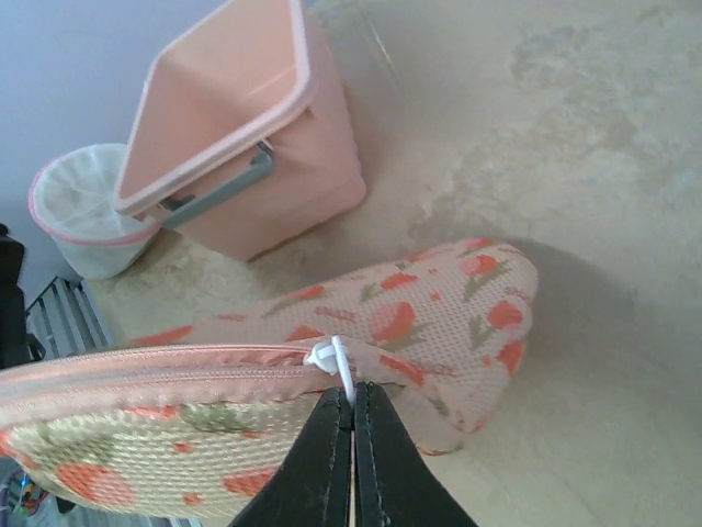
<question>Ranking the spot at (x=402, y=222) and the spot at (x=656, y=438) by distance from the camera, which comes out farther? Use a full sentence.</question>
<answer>Looking at the spot at (x=402, y=222) and the spot at (x=656, y=438), the one further back is the spot at (x=402, y=222).</answer>
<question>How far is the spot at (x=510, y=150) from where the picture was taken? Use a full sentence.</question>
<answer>The z-distance from the camera to the spot at (x=510, y=150) is 37.5 centimetres.</answer>
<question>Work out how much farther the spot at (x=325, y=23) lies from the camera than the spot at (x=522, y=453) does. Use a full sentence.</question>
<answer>The depth gap between the spot at (x=522, y=453) and the farther spot at (x=325, y=23) is 42.4 centimetres.</answer>
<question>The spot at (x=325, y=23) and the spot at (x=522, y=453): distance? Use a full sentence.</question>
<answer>A string stretched from the spot at (x=325, y=23) to the spot at (x=522, y=453) would measure 66.8 centimetres.</answer>
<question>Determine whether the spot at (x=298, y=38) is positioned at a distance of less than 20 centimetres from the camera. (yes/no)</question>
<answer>no</answer>
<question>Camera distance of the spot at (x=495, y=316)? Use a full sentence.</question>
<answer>The spot at (x=495, y=316) has a depth from the camera of 21.9 centimetres.</answer>
